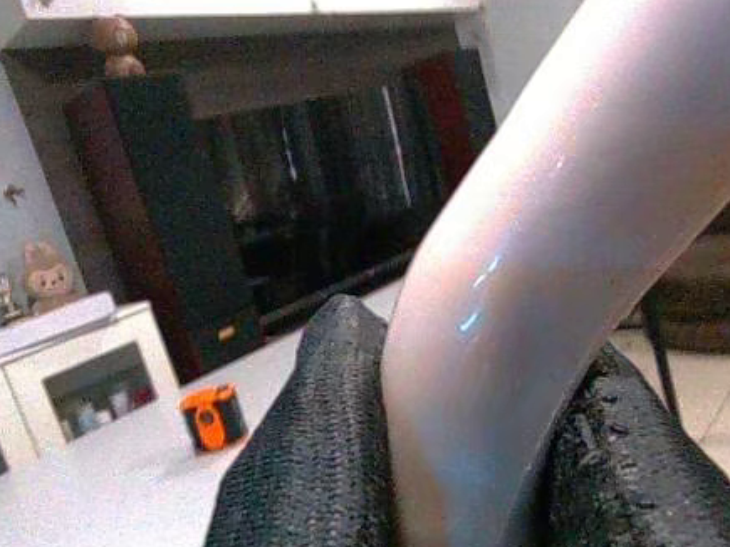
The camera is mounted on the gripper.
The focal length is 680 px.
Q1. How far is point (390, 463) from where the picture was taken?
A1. Roughly 6.7 cm.

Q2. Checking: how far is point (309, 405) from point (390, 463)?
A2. Roughly 1.0 cm.

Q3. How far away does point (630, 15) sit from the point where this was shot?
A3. Roughly 6.4 cm.

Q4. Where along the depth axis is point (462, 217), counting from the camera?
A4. Roughly 7.1 cm.

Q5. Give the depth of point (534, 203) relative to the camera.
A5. Roughly 6.5 cm.

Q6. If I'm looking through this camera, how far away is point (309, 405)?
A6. Roughly 6.8 cm.

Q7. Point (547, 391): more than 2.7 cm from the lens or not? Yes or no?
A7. Yes.

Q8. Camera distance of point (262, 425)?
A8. Roughly 7.0 cm.

